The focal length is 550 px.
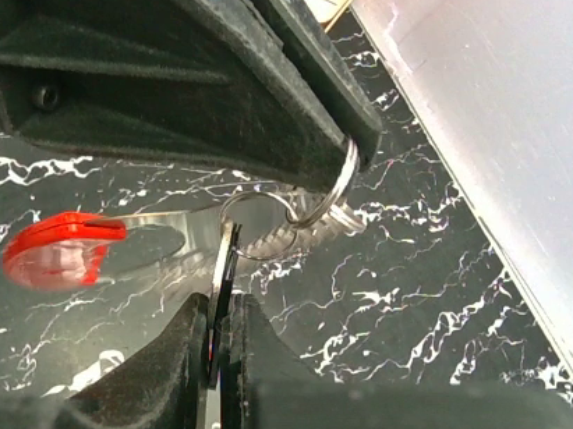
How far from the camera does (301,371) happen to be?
89 millimetres

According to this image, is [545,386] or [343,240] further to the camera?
[545,386]

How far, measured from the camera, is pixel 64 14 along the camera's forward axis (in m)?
0.113

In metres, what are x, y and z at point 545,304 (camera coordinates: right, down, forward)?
(0.336, 0.117, 0.727)

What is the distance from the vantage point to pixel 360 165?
0.417ft

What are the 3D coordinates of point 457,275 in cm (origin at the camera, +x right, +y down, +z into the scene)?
(20.9, 7.5, 68.4)

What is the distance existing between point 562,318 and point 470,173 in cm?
22.1

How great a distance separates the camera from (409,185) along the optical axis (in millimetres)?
700

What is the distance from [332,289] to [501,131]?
0.306m

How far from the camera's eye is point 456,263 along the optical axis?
0.689m

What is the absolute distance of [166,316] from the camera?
50.0 cm

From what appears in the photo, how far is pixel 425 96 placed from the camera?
76.0 cm

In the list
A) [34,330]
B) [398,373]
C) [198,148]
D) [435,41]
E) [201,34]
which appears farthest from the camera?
[435,41]

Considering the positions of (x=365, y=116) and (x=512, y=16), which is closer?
(x=365, y=116)

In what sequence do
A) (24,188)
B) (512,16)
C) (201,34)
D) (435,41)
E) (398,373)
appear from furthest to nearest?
1. (435,41)
2. (512,16)
3. (398,373)
4. (24,188)
5. (201,34)

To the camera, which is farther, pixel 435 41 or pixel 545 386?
pixel 435 41

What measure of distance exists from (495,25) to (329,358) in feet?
1.424

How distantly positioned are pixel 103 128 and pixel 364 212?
54.0 centimetres

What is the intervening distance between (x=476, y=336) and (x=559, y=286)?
14.6cm

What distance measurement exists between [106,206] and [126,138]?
40.4 cm

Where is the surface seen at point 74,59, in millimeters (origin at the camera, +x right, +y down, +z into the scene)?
(-43, -32, 110)

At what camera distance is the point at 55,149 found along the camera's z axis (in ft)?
0.420

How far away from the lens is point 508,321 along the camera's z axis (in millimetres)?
694
